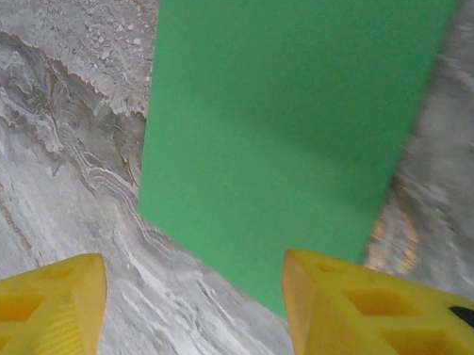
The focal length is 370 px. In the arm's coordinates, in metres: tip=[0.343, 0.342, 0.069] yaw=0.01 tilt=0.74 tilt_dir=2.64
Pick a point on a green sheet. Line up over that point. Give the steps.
Green sheet: pixel (305, 12)
Spot straight below the gripper: (279, 217)
Offset right in the image ≈ 0.010 m
Offset up in the image ≈ 0.070 m
Image right, in the arm's axes = (cos(yaw), sin(yaw)) = (cos(0.01), sin(0.01)) = (1.000, 0.010)
Image up, in the arm's axes = (-sin(yaw), cos(yaw)) = (-0.010, 1.000)
Move = offset right × image right + offset up × image up = 0.010 × (1.000, 0.010) + 0.070 × (-0.010, 1.000) = (0.009, 0.070) m
New position = tip + move = (0.343, 0.342) + (0.009, 0.070) = (0.352, 0.412) m
Length of the move = √(0.009² + 0.070²) = 0.071 m
Lined up to begin with (within 0.02 m)? 0.071 ≥ 0.02, so no
